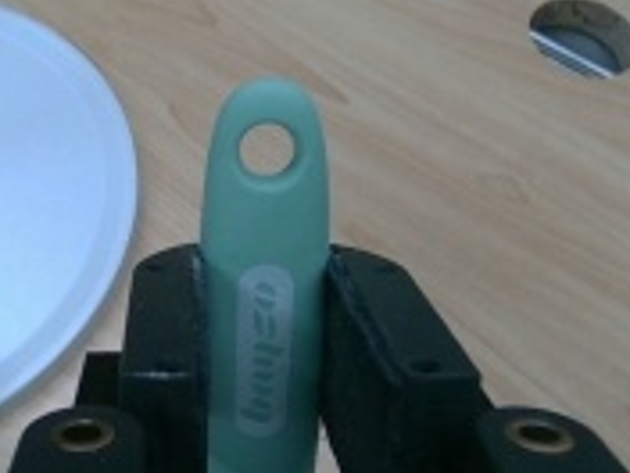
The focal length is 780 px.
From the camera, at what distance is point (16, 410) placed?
0.247 meters

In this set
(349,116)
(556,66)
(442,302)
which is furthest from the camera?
(556,66)

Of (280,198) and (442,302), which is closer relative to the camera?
(280,198)

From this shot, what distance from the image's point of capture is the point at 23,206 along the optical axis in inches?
10.99

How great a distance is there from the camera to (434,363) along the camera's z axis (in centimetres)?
7.9

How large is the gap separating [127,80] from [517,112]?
167 millimetres

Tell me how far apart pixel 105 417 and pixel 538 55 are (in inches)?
13.21

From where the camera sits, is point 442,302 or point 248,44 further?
point 248,44

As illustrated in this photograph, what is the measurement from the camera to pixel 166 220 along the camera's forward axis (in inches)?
11.65

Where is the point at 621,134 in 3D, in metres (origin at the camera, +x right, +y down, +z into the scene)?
(0.126, -0.043, 0.351)

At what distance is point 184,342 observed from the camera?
8.0 cm

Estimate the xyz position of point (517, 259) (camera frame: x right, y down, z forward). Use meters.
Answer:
(0.075, 0.009, 0.311)

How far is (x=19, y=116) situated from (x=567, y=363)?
8.91 inches

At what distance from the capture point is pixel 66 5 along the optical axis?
1.137ft

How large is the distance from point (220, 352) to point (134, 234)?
0.195m

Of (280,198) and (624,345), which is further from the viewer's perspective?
(624,345)

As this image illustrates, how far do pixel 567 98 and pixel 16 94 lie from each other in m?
0.234

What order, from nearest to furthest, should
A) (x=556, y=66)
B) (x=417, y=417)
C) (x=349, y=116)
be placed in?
(x=417, y=417) → (x=349, y=116) → (x=556, y=66)

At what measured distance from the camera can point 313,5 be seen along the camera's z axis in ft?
1.204

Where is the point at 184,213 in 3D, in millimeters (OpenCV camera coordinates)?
(-51, -9, 299)

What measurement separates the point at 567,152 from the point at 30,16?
240 mm

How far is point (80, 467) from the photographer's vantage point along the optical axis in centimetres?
6.3

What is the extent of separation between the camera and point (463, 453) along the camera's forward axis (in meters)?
0.077
